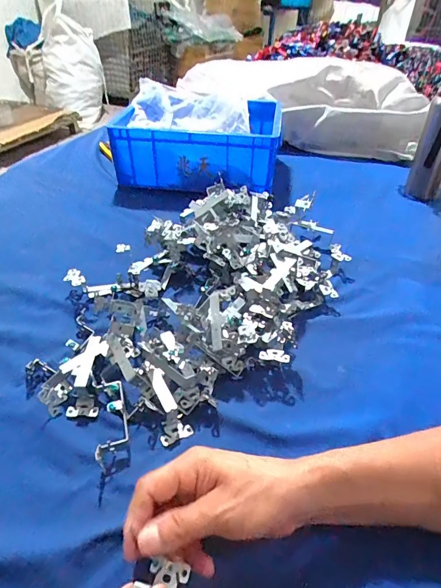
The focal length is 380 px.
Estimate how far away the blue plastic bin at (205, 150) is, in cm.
85.7
